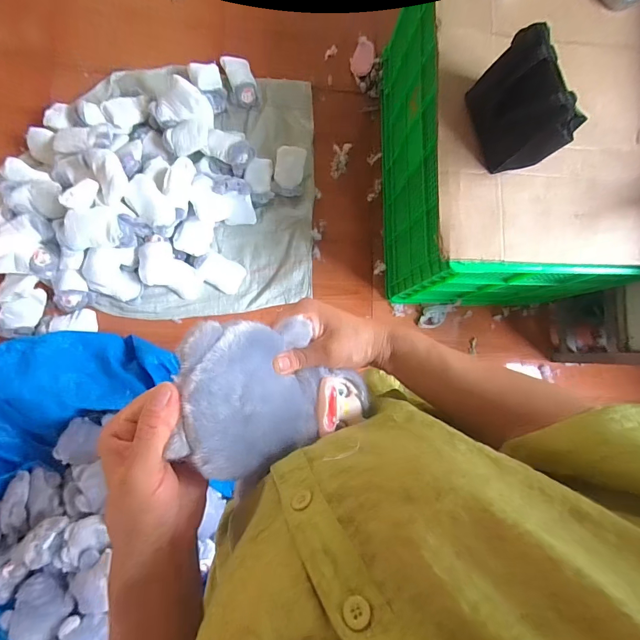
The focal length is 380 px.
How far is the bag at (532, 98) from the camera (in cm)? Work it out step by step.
Endpoints: (518, 30), (566, 145)
True span ≈ 26.7 cm
Apparent span = √((566 - 518)² + (145 - 30)²) = 125 px
Distance = focal length × true span / apparent span = 380 × 26.7 / 125 = 81.2 cm
